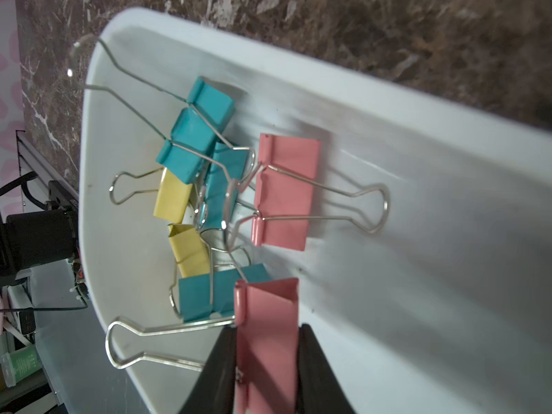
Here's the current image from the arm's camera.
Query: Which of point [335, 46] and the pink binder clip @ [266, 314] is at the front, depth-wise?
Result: The pink binder clip @ [266, 314]
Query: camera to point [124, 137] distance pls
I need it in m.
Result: Approx. 0.127 metres
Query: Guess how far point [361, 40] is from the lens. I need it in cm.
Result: Approx. 10.5 centimetres
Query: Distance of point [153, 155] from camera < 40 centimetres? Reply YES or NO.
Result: YES
